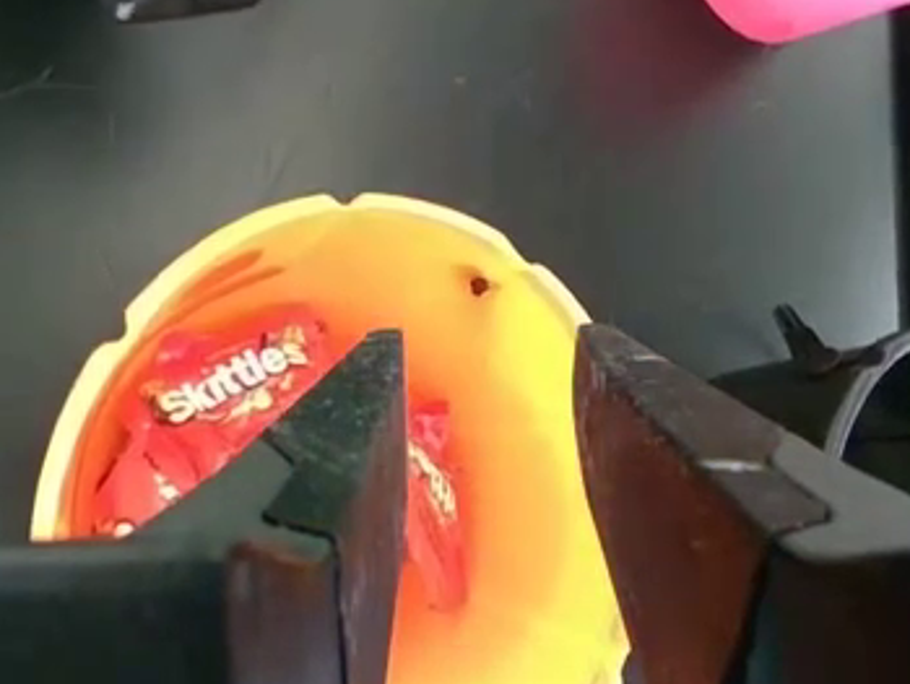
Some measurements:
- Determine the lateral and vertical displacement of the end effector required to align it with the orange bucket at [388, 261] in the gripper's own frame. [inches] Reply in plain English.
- The in-plane displacement from the gripper axis to the orange bucket at [388, 261] amounts to 0.6 in to the left and 1.8 in down.
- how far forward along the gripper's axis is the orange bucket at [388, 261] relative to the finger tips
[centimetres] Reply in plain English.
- In the pointing direction, the distance still to close between the jaws and the orange bucket at [388, 261] is 15.0 cm.
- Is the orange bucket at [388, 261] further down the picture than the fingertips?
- No.
